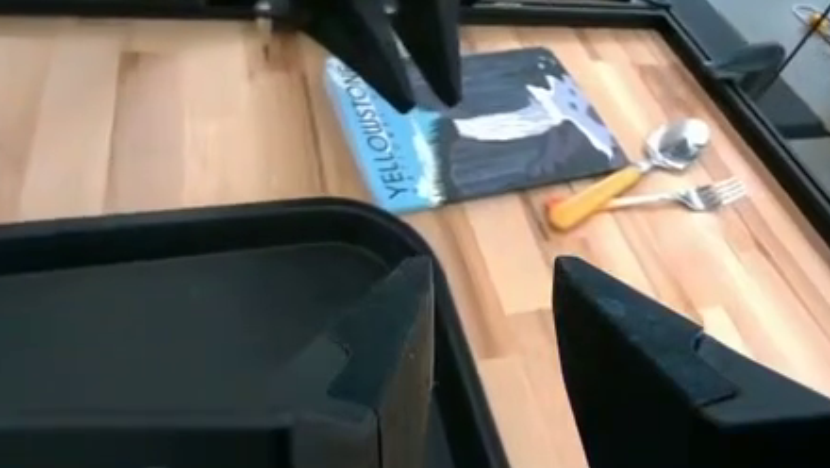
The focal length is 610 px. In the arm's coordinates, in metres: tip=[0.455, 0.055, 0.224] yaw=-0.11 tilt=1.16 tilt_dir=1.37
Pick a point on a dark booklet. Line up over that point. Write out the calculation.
Dark booklet: at (476, 131)
Where the gripper would land: below the picture
Offset right in the picture ≈ 0.058 m
Offset up in the picture ≈ 0.296 m
Picture right, in the arm's axes = (cos(yaw), sin(yaw)) = (cos(-0.11), sin(-0.11)) = (0.994, -0.110)
Picture up, in the arm's axes = (-sin(yaw), cos(yaw)) = (0.110, 0.994)
Move = offset right × picture right + offset up × picture up = 0.058 × (0.994, -0.110) + 0.296 × (0.110, 0.994) = (0.090, 0.288) m
New position = tip + move = (0.455, 0.055) + (0.090, 0.288) = (0.545, 0.343) m
Distance to move = √(0.090² + 0.288²) = 0.302 m
Lined up before moving (within 0.02 m)? 0.302 ≥ 0.02, so no
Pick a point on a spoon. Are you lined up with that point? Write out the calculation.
Spoon: at (636, 168)
Where the gripper would land: below the picture
Offset right in the picture ≈ 0.186 m
Offset up in the picture ≈ 0.279 m
Picture right, in the arm's axes = (cos(yaw), sin(yaw)) = (cos(-0.11), sin(-0.11)) = (0.994, -0.110)
Picture up, in the arm's axes = (-sin(yaw), cos(yaw)) = (0.110, 0.994)
Move = offset right × picture right + offset up × picture up = 0.186 × (0.994, -0.110) + 0.279 × (0.110, 0.994) = (0.216, 0.257) m
New position = tip + move = (0.455, 0.055) + (0.216, 0.257) = (0.671, 0.312) m
Distance to move = √(0.216² + 0.257²) = 0.336 m
Lined up (within 0.02 m)? 0.336 ≥ 0.02, so no
